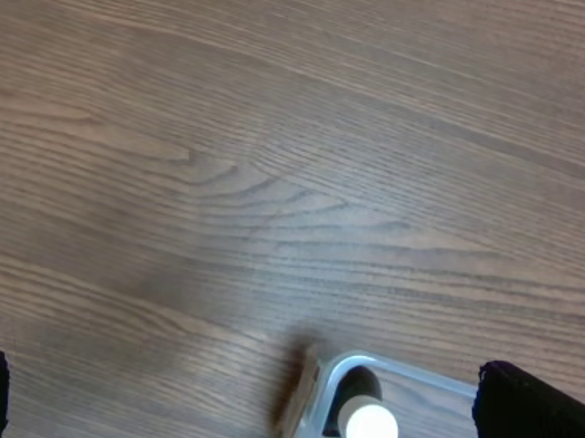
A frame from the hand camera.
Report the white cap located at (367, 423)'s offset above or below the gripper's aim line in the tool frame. Down by 16.1 cm.
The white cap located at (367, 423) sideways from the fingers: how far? Right by 7.1 cm.
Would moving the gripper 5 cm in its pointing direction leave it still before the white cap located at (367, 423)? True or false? True.
